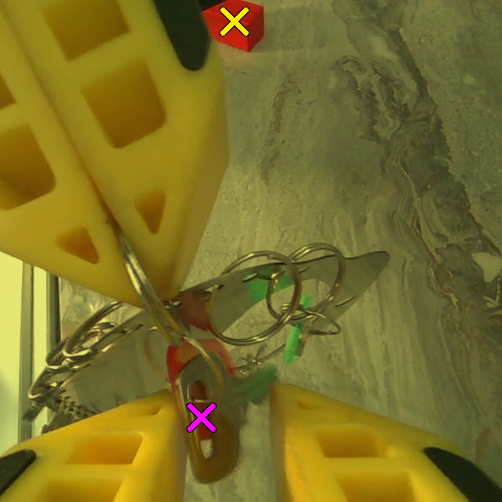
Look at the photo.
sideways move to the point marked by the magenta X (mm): 6 left
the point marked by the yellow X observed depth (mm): 369
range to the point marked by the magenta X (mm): 90
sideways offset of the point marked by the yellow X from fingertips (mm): 9 right
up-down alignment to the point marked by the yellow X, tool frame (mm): 104 up
